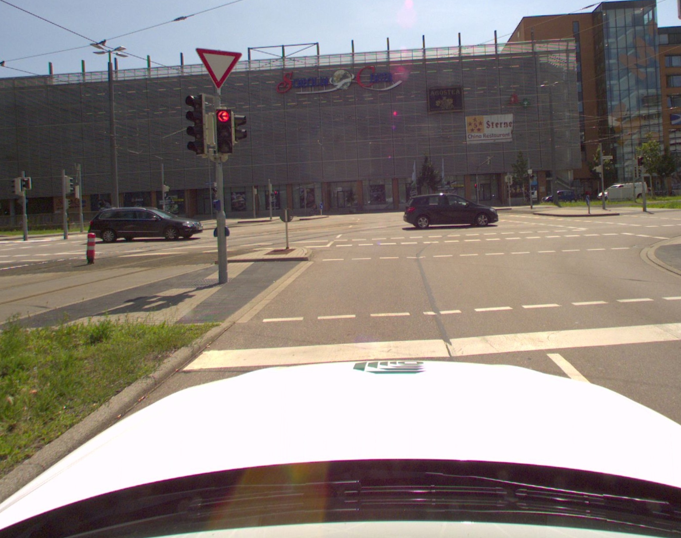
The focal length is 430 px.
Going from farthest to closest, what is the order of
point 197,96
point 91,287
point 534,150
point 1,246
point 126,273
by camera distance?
point 534,150 → point 1,246 → point 126,273 → point 91,287 → point 197,96

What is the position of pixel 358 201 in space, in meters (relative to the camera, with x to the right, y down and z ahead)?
(2.88, -9.98, 63.80)

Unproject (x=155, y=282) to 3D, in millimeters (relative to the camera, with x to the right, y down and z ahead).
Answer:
(-3541, 198, 8913)

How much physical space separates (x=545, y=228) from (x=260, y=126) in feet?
180

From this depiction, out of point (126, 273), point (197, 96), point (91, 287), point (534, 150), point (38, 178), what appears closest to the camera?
point (197, 96)

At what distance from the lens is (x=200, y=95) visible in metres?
7.72

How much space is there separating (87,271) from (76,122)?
232 feet

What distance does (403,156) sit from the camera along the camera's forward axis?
6116 centimetres

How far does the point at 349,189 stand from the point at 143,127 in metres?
40.9

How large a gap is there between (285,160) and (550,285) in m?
60.5

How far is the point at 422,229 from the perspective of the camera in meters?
19.0

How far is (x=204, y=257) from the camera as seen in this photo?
507 inches

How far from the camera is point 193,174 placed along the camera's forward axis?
66632 millimetres

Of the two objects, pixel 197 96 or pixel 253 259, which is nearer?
pixel 197 96

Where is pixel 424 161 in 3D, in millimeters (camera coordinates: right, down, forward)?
(10900, -13586, 53167)

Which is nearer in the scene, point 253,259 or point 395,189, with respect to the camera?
point 253,259

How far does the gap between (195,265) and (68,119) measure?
7248cm

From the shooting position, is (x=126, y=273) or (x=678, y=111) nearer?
(x=126, y=273)

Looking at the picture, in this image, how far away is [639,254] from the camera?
983cm

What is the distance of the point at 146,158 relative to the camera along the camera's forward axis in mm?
67342

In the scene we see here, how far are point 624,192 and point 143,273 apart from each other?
4419 centimetres

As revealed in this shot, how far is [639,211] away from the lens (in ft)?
75.8

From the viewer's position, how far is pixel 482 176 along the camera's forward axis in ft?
205
